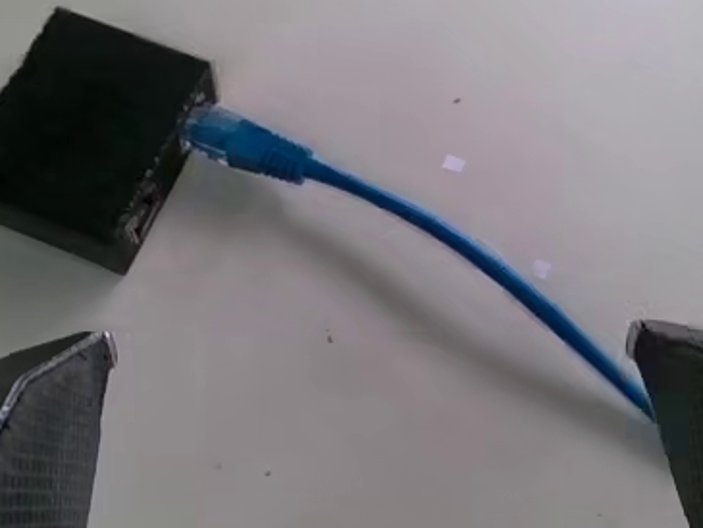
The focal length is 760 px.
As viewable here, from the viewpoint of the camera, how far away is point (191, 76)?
19.4 centimetres

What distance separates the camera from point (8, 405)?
0.070 m

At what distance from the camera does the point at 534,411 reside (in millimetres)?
190

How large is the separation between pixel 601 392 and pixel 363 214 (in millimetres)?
76

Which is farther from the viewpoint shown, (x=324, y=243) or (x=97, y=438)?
(x=324, y=243)

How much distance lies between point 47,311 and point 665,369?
14.7 centimetres

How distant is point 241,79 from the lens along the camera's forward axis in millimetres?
218

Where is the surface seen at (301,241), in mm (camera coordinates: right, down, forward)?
(-13, -6, 202)

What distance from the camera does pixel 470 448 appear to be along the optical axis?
185mm

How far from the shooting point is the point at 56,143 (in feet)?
0.603

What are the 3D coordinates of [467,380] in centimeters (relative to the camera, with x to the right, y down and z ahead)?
(2.9, 2.9, 19.2)

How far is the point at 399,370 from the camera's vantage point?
19.2cm

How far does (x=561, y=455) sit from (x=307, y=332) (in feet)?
0.226

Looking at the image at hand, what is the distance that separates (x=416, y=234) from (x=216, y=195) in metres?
0.055

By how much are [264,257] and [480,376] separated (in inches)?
2.49

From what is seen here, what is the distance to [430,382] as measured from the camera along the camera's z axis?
19.1cm

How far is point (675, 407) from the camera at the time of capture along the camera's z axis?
0.308 feet

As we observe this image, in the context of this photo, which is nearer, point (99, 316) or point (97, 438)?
point (97, 438)

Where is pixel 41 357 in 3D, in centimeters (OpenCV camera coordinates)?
(-3.4, 1.0, 8.2)

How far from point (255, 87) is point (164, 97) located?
34 millimetres

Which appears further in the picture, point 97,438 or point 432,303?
point 432,303
